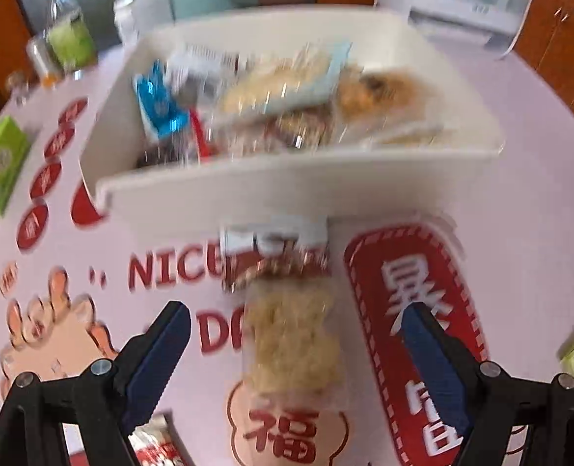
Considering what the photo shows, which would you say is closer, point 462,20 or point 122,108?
point 122,108

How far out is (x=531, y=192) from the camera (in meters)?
0.256

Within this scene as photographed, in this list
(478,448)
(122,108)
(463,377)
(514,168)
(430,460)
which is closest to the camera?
(478,448)

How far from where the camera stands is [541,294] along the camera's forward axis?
20.3 centimetres

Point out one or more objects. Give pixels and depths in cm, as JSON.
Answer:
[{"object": "white bin", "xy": [295, 183], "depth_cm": 18.7}]

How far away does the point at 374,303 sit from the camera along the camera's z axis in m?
0.213

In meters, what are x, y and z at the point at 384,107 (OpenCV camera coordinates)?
(0.074, -0.095, 0.206)

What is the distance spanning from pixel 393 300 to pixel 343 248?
0.056 metres

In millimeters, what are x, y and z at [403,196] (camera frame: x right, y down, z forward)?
(89, -28, 218)

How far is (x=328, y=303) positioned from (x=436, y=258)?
10.4 centimetres

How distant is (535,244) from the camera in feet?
0.744

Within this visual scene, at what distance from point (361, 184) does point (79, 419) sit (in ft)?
0.634

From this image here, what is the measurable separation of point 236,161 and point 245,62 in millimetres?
239

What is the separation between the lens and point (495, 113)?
0.319 metres

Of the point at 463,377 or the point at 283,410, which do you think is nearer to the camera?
the point at 463,377

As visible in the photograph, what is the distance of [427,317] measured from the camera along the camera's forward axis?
97mm

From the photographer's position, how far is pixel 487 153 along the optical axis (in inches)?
6.66

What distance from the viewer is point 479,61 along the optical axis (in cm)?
38.9
